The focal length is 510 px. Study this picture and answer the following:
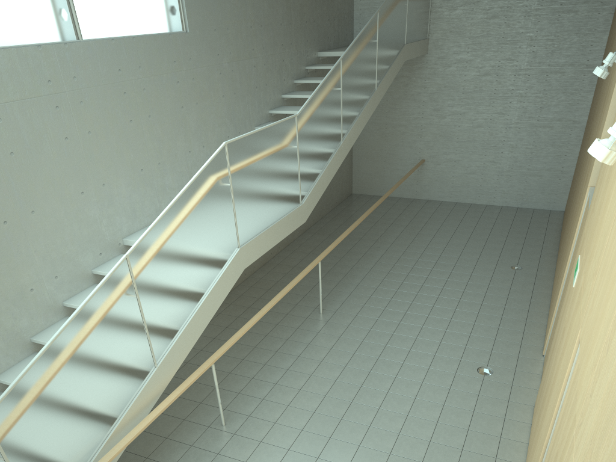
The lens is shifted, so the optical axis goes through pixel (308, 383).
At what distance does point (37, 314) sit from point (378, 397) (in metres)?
3.66

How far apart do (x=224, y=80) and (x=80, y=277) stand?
360 cm

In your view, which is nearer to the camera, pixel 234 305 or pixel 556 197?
pixel 234 305

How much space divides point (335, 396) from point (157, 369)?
2.18 metres

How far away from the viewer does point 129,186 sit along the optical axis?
19.0 feet

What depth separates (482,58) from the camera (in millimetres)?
9778

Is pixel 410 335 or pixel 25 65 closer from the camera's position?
pixel 25 65

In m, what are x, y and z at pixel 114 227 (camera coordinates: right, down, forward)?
(-2.17, -1.76, 5.72)

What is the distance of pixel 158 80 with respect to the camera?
19.2ft

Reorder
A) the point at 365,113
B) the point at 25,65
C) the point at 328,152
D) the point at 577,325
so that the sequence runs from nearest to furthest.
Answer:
the point at 577,325 < the point at 25,65 < the point at 328,152 < the point at 365,113

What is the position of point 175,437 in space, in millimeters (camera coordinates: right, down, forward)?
(-1403, 570, 5430)

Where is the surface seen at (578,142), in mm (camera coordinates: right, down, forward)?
(5237, -4670, 9898)

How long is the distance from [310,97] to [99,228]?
2.89 m

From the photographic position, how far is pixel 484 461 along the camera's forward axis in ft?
16.2

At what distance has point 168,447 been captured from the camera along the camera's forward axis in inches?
209

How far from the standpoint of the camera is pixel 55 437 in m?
3.62

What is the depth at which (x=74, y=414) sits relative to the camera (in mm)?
3735

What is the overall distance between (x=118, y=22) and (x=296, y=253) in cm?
471

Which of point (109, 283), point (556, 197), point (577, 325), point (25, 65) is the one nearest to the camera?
point (577, 325)

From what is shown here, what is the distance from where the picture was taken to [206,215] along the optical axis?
184 inches

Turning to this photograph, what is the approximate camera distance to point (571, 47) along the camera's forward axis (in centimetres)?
915

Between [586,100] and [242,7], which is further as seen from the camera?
[586,100]

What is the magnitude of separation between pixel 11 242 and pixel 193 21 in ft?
12.1
